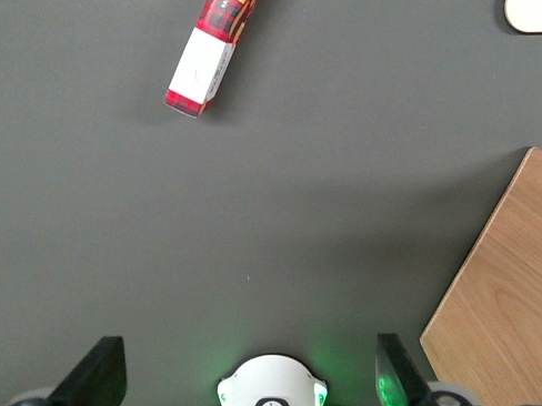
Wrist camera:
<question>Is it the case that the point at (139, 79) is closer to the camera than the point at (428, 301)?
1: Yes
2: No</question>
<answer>1</answer>
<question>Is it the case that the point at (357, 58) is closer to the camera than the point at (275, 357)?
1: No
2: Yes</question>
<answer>2</answer>
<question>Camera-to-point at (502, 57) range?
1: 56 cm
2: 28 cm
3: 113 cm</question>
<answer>1</answer>
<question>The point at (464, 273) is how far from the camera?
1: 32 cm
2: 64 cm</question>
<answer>2</answer>
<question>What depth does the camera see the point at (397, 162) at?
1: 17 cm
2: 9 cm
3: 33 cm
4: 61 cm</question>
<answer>4</answer>
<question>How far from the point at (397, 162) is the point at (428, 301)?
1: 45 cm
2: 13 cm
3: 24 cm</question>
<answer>3</answer>
